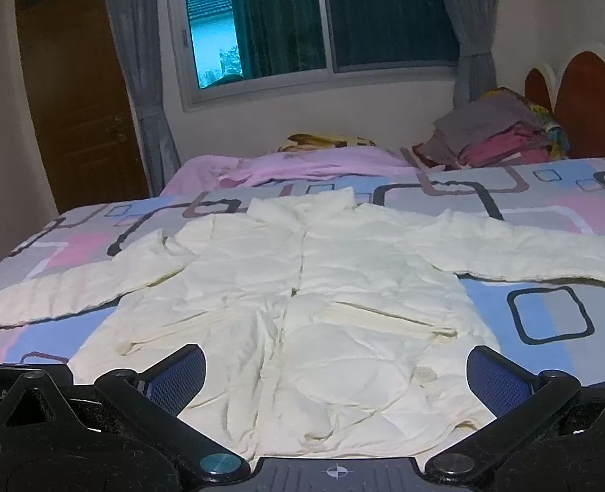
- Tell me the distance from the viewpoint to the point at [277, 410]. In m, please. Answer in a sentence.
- The point at [277, 410] sits 0.35 m from the camera.
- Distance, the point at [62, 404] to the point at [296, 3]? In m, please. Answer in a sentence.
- The straight-line distance between the point at [62, 404] and the point at [296, 3] is 2.40 m.
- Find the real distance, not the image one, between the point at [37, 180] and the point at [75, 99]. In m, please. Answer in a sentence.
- distance from the point at [37, 180] to the point at [75, 99] is roughly 0.73 m
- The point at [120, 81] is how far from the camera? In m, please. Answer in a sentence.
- The depth at the point at [120, 81] is 2.13 m.
